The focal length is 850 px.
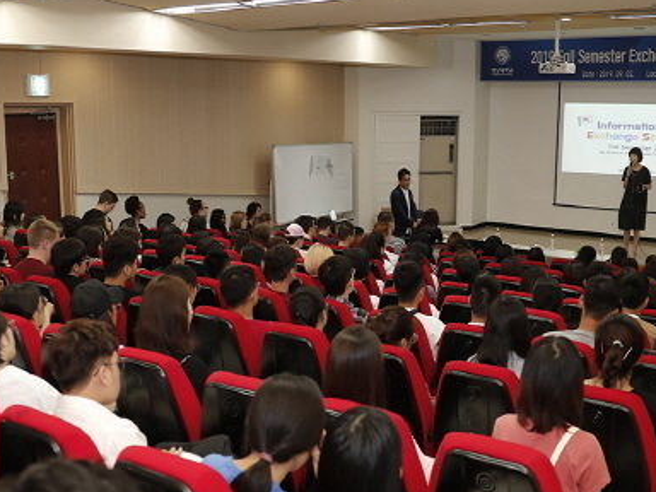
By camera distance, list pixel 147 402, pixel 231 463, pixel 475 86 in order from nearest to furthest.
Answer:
1. pixel 231 463
2. pixel 147 402
3. pixel 475 86

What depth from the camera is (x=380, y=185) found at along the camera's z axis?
45.3ft

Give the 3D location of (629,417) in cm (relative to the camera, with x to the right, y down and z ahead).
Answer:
(99, 57, 274)

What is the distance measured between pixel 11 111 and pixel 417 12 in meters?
5.40

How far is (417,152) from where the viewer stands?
13814 millimetres

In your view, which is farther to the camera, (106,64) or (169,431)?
(106,64)

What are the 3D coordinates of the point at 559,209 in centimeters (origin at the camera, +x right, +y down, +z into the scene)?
(389, -62, 1407)

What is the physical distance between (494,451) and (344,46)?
10.3 meters

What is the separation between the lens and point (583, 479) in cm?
250

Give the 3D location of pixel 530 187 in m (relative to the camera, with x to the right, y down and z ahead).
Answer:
(3.45, -1.01, 14.31)

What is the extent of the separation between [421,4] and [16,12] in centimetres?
399

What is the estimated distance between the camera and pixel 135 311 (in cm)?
453

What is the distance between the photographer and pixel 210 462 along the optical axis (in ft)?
6.92

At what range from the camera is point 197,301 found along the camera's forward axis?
5.15 m

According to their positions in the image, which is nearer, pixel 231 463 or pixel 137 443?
pixel 231 463

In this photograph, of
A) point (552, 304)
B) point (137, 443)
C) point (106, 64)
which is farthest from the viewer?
point (106, 64)

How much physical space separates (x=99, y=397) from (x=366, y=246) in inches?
173

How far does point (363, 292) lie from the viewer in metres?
5.36

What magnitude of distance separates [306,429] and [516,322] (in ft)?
5.53

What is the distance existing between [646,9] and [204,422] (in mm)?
7284

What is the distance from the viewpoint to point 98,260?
6.21 metres

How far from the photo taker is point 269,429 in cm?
203

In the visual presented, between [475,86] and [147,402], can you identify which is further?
[475,86]
